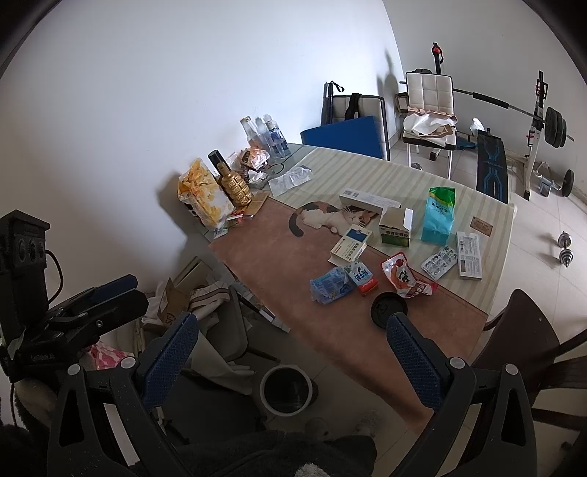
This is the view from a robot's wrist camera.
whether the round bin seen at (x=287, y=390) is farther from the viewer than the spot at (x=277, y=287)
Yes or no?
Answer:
Yes.
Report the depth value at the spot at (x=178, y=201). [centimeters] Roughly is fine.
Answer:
Approximately 90 cm.
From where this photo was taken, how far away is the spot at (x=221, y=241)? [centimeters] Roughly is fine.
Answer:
Approximately 83 cm.
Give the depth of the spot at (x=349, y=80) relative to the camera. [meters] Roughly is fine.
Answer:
Approximately 1.17 m.
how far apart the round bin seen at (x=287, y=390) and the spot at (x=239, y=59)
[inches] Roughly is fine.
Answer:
Approximately 62 in.
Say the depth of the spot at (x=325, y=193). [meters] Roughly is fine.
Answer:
Approximately 0.78 m.
